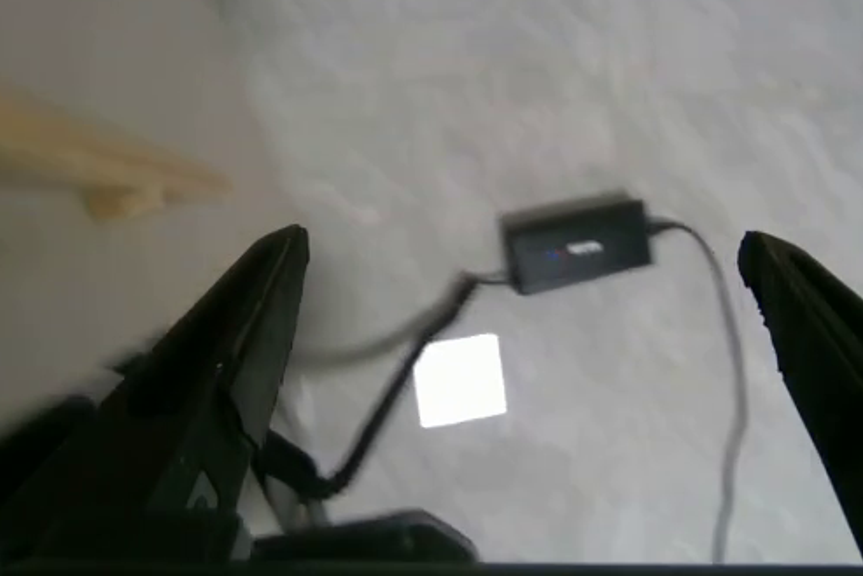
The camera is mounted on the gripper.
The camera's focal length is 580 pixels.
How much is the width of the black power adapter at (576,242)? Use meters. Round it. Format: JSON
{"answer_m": 0.12}
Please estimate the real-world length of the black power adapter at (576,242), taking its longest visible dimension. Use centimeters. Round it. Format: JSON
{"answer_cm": 21}
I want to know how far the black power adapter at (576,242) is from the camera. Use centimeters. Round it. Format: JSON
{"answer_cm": 81}
